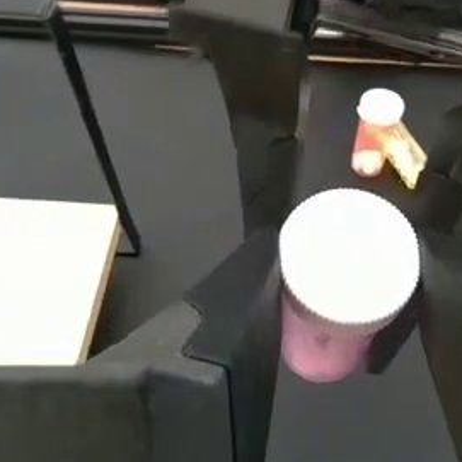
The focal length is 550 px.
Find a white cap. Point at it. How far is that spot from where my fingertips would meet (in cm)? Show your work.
Where the fingertips would meet: pixel (347, 262), depth ≈ 11.0 cm
White cap: pixel (350, 246), depth ≈ 10.6 cm
Ahead = object depth − fingertip depth = 10.6 − 11.0 = -0.4 cm
Right of the fingertips ≈ 0.0 cm
Down from the fingertips ≈ -0.4 cm
Total distance = √(ahead² + right² + down²) = √((-0.4)² + 0.0² + (-0.4)²) = 0.6 cm
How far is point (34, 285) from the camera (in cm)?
27.3
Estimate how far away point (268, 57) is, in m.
0.123
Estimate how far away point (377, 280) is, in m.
0.102
